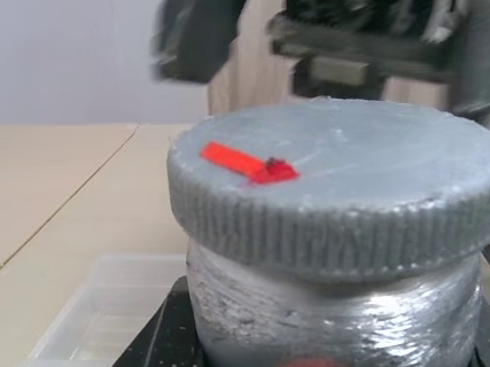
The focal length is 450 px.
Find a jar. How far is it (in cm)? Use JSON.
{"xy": [293, 296], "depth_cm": 5.6}
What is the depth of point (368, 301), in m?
0.06
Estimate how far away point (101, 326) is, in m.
0.28
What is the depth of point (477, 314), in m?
0.06
